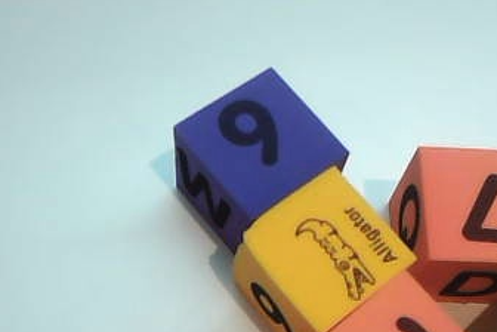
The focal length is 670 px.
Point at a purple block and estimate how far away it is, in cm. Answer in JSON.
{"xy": [256, 144], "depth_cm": 26.3}
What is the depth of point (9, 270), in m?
0.280
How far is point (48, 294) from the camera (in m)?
0.279
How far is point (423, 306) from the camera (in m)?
0.246
